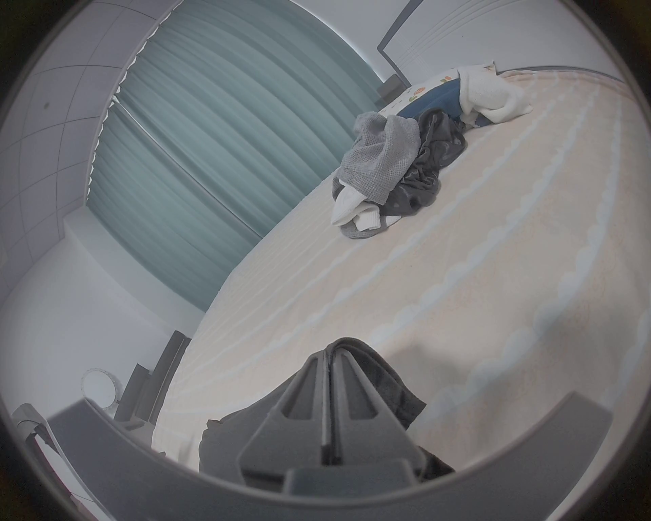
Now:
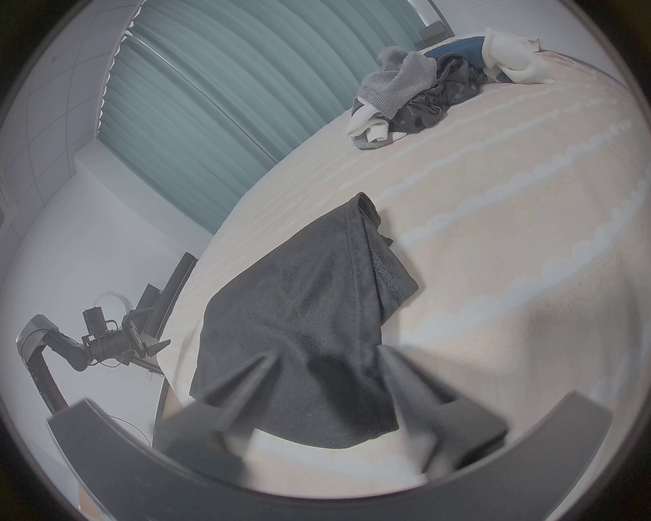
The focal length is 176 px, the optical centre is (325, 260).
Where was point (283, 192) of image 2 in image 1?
[270, 284]
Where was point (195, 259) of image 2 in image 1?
[186, 339]
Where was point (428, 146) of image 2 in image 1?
[436, 237]
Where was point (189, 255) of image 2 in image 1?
[179, 333]
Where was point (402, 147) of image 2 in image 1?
[402, 238]
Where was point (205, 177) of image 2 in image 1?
[191, 254]
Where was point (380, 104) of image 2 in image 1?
[369, 191]
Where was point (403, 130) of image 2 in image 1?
[397, 214]
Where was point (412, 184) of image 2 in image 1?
[434, 306]
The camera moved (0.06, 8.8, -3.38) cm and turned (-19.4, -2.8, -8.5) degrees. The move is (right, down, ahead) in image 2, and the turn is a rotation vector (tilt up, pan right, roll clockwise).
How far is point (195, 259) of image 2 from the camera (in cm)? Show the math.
In image 1: (186, 339)
Lens distortion: too large to triangulate
Depth ≈ 209.4 cm
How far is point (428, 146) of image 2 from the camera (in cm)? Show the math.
In image 1: (436, 237)
Lens distortion: too large to triangulate
Depth ≈ 18.6 cm
